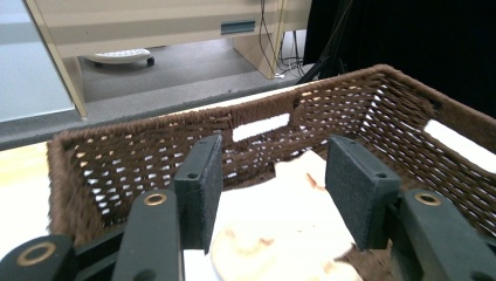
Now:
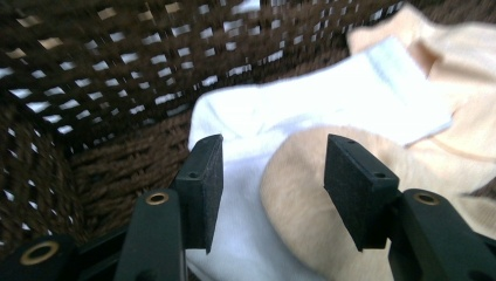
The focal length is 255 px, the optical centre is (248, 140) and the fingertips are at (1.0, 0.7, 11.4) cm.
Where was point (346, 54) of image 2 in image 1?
[274, 175]
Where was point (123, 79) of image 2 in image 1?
[144, 177]
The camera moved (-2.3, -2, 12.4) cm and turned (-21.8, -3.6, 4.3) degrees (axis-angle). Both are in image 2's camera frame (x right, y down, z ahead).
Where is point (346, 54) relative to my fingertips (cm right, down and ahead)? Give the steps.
Match in image 1: (274, 175)
Lens distortion: small
Without the rotation = (274, 175) rotated by (21.8, 3.6, -4.3) degrees = (290, 74)
Shift in x = 290 - 346 = -56 px
Pixels from centre = 290 - 248 = 42 px
Depth = (focal length * move right - pixels from centre * move ahead) / shift = (255 * (-2.3) - 42 * 12.4) / (-56) = (-586.5 - 520.8) / (-56) = -1107.3 / (-56) = 19.8 cm
Right of the camera: about 7.7 cm
Down from the camera: about -6.8 cm
From the fingertips = (right, down, depth) - fingertips = (7.7, -6.8, 19.8) - (1.0, 0.7, 11.4) = (6.7, -7.5, 8.4) cm
Between the fingers? no
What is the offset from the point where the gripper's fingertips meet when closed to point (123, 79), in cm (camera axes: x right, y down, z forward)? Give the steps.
Match in image 1: (144, 177)
Lens distortion: small
Without the rotation = (144, 177) rotated by (21.8, 3.6, -4.3) degrees = (161, 86)
Shift in x = 161 - 123 = 38 px
Pixels from centre = 161 - 248 = -87 px
Depth = (focal length * move right - pixels from centre * move ahead) / shift = (255 * (-2.3) - (-87) * 12.4) / 38 = (-586.5 - (-1078.8)) / 38 = 492.3 / 38 = 13.0 cm
Right of the camera = (x - centre x) * depth / focal length = (123 - 248) * 13.0 / 255 = -6.4 cm
Down from the camera = (y - centre y) * depth / focal length = (79 - 140) * 13.0 / 255 = -3.1 cm
From the fingertips = (right, down, depth) - fingertips = (-6.4, -3.1, 13.0) - (1.0, 0.7, 11.4) = (-7.4, -3.8, 1.6) cm
Between the fingers? no
